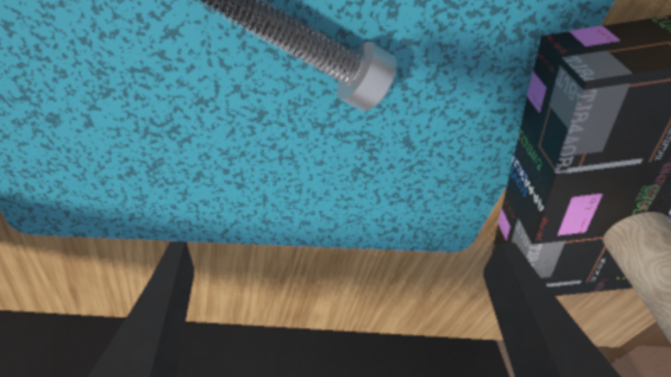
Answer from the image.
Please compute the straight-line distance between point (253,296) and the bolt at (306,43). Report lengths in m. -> Approx. 0.247 m
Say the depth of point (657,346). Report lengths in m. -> Approx. 2.048 m
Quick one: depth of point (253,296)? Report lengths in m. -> Approx. 0.373 m
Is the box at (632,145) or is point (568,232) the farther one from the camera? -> Point (568,232)
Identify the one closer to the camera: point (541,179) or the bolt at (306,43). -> The bolt at (306,43)
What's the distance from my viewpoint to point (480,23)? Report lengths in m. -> Approx. 0.217 m
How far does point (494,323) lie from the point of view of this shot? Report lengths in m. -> Approx. 0.433 m
